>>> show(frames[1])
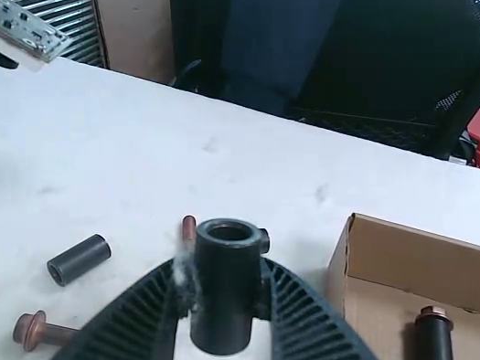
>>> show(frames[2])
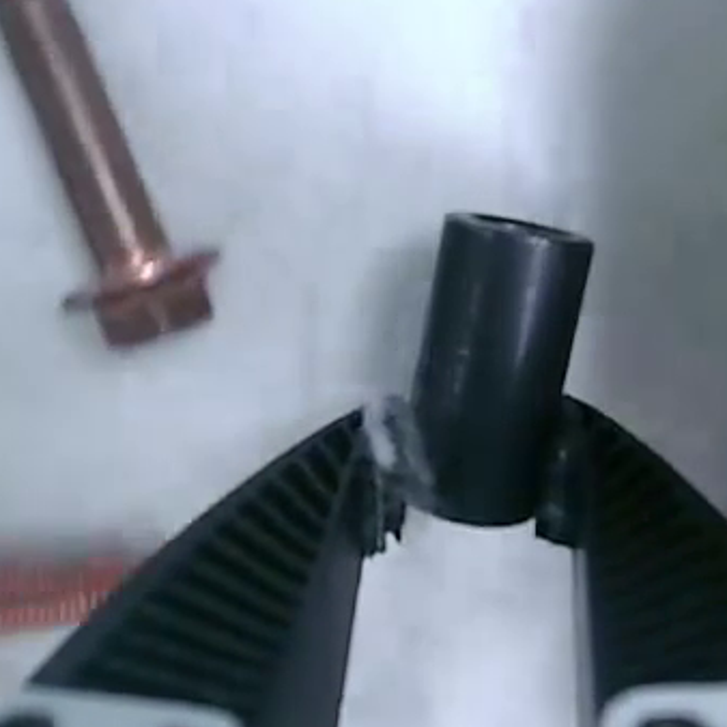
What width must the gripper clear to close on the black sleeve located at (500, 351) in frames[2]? Edge to edge, the black sleeve located at (500, 351) in frames[2] spans 1.8cm.
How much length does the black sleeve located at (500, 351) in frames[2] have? Along its longest axis, the black sleeve located at (500, 351) in frames[2] measures 3.7cm.
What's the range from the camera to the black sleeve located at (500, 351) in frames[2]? The black sleeve located at (500, 351) in frames[2] is at a depth of 11.4cm.
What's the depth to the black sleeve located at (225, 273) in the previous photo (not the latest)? Along the camera's viewing axis, the black sleeve located at (225, 273) in the previous photo (not the latest) is 11.5cm out.
